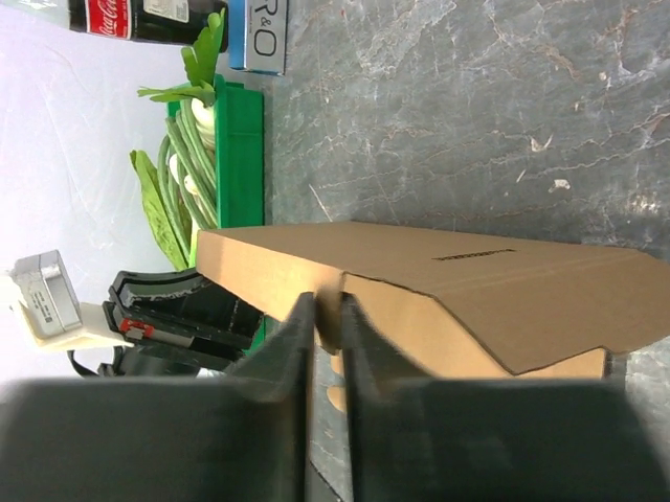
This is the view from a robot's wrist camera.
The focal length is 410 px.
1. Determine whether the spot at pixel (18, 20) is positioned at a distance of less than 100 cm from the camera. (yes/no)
Yes
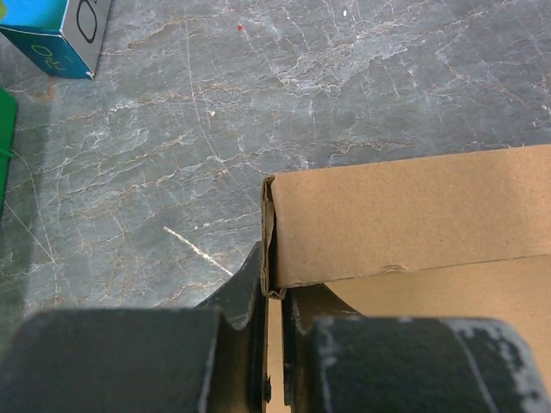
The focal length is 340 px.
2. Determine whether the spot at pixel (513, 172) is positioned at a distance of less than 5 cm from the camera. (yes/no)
No
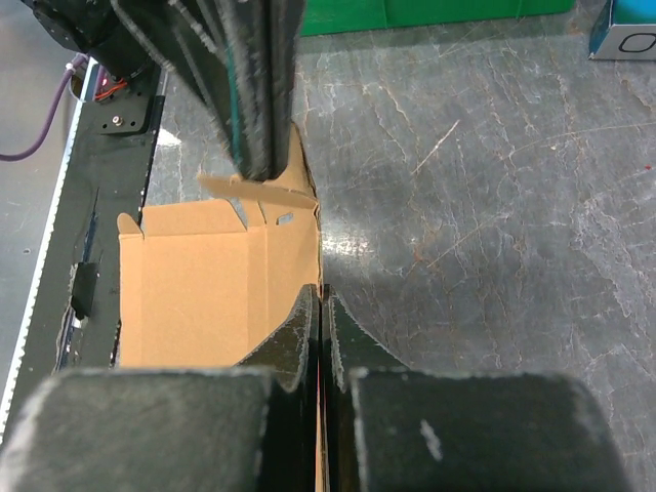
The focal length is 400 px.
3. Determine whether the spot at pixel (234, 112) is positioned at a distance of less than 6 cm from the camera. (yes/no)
No
